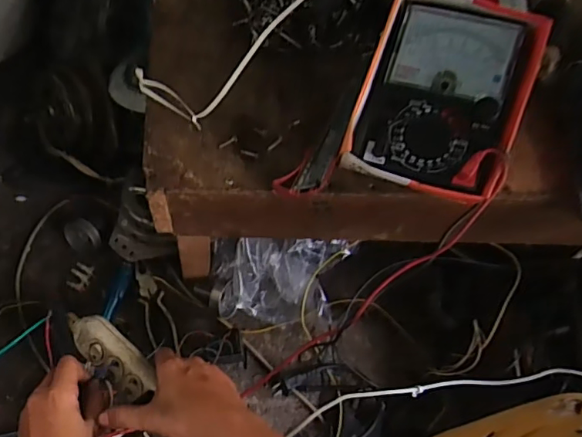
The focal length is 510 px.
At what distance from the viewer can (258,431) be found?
0.38 metres

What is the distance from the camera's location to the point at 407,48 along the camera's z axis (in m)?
0.49

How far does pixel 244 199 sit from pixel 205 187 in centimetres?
3.9

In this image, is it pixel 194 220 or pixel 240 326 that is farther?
pixel 240 326

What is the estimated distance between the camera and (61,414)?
0.41 metres

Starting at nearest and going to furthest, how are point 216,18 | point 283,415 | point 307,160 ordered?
1. point 307,160
2. point 216,18
3. point 283,415

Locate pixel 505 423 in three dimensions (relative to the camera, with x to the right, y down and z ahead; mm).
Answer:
(155, 152, 388)

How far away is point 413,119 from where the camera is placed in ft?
1.56

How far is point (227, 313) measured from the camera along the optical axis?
744 millimetres

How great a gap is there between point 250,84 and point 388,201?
0.575 feet

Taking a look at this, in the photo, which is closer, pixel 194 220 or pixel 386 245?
pixel 194 220

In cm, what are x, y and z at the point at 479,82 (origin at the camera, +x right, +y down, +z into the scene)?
(15.3, -10.9, 48.4)

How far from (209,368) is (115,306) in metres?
0.31

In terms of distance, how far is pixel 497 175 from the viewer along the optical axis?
1.522ft

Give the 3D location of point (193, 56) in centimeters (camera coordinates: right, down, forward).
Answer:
(-10.0, -15.8, 52.5)

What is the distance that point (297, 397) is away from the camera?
0.71 m

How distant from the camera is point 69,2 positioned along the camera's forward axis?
2.671 feet

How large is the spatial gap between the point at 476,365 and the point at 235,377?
0.32 m

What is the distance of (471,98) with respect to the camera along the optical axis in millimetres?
477

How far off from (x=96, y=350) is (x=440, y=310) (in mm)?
461

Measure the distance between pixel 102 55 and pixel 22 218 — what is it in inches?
11.11

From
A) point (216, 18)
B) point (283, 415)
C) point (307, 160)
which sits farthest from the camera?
point (283, 415)
